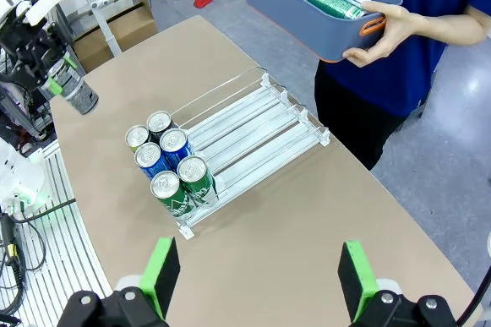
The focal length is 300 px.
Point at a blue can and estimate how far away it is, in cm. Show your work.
Position in the image: (150, 159)
Opposite edges: (139, 167), (163, 153)
Size in pixels = sqrt((163 - 139)^2 + (167 - 153)^2) = 28 px
Physical size ≈ 5.0 cm
Depth = focal length * physical size / size in pixels = 300 * 5.0 / 28 = 53.6 cm
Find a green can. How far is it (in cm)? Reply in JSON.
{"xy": [166, 188], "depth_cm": 49.5}
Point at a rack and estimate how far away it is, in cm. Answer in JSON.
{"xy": [253, 129], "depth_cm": 70.3}
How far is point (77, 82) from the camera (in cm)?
48.2
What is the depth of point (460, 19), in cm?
43.4
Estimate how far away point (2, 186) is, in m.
0.716
